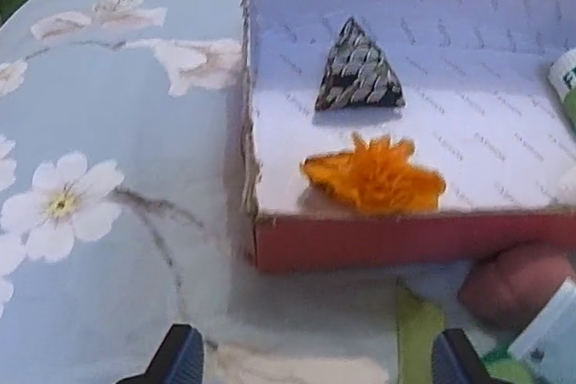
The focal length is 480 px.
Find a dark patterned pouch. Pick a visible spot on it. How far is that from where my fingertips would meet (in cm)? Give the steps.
Where the fingertips would meet: pixel (312, 336), depth ≈ 13.1 cm
Dark patterned pouch: pixel (358, 67), depth ≈ 24.3 cm
Forward = object depth - fingertip depth = 24.3 - 13.1 = 11.2 cm
Right of the fingertips ≈ 2.4 cm
Down from the fingertips ≈ -11.2 cm
Total distance = √(forward² + right² + down²) = √(11.2² + 2.4² + (-11.2)²) = 16.0 cm
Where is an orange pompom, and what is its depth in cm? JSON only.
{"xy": [373, 174], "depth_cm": 17.2}
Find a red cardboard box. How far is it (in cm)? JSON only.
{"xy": [456, 239], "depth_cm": 19.1}
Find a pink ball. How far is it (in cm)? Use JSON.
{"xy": [511, 289], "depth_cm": 18.9}
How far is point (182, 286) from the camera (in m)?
0.198
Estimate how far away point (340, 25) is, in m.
0.291
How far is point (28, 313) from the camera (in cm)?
18.5
